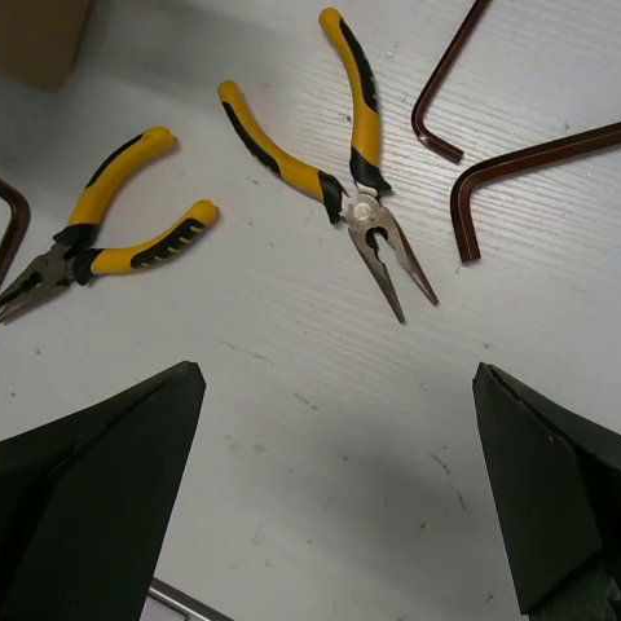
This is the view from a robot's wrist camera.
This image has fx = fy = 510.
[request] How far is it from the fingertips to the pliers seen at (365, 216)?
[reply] 12.9 centimetres away.
